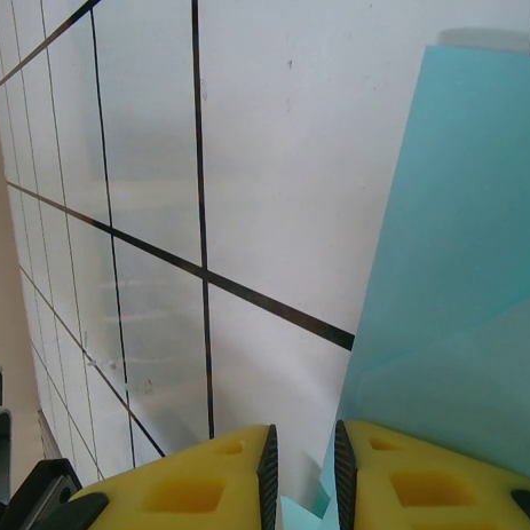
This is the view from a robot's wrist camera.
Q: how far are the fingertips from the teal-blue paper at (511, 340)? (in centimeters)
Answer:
roughly 4.6 cm
